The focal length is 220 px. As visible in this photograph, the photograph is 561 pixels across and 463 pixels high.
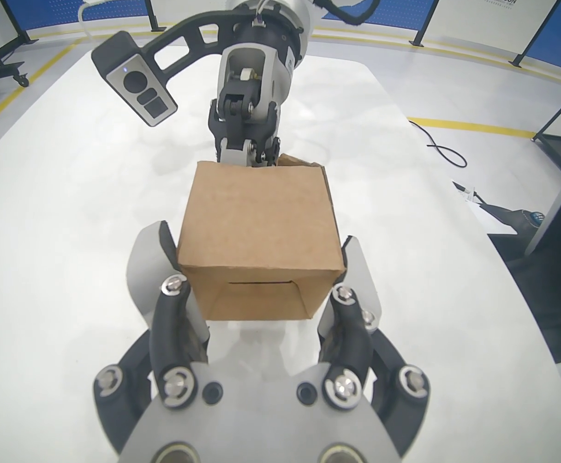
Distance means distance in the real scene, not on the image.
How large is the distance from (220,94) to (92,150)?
21.1 cm

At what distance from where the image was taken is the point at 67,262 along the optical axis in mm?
164

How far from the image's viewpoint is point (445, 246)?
23.1 centimetres

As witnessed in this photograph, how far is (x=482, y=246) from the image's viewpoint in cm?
23.9

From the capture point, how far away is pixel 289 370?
147 millimetres

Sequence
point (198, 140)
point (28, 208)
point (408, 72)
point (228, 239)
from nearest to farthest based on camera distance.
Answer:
1. point (228, 239)
2. point (28, 208)
3. point (198, 140)
4. point (408, 72)

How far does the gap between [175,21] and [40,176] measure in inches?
121.43

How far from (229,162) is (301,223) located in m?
0.07

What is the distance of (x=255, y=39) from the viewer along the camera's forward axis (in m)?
0.16

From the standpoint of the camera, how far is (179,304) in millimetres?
77

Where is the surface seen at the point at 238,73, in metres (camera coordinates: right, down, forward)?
(-0.030, -0.116, 0.159)

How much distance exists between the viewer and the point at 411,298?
0.630 feet

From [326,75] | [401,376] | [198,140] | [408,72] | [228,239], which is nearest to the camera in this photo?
[401,376]

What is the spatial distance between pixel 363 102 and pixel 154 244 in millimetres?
425

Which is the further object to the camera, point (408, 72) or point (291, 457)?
point (408, 72)

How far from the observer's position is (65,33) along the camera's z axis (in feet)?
6.76

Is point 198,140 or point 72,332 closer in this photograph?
point 72,332

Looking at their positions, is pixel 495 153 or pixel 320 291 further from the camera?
pixel 495 153

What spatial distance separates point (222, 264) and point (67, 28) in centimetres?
376.8

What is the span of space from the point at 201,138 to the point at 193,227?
0.21 m

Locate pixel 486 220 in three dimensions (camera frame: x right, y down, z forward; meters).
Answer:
(0.564, -0.029, 0.612)

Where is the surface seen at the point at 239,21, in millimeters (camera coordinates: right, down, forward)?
(-32, -167, 169)

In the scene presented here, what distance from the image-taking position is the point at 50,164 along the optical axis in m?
0.22
